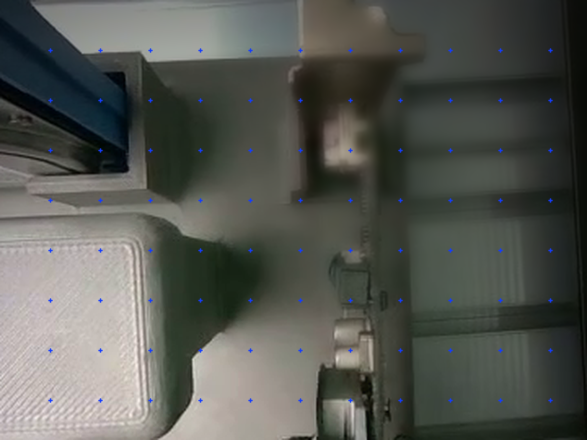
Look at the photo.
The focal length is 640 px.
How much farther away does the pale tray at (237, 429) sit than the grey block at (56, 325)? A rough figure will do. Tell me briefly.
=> The pale tray at (237, 429) sits 14 centimeters further back.
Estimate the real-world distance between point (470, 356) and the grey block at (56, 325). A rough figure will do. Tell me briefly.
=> Somewhere around 17 centimeters.
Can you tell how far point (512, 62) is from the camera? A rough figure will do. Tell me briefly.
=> Around 22 centimeters.
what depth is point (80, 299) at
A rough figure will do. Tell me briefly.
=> That's 8 centimeters.
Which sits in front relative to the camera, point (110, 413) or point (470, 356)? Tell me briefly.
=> The closer one is point (110, 413).
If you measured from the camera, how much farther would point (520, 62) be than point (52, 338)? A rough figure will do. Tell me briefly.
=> That's about 15 centimeters.
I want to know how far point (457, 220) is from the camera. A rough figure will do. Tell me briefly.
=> 22 centimeters, roughly.
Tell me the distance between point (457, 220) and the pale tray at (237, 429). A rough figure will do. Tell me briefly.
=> My estimate is 10 centimeters.
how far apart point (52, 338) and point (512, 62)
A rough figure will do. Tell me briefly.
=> Looks like 19 centimeters.
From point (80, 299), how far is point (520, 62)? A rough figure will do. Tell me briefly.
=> Around 19 centimeters.
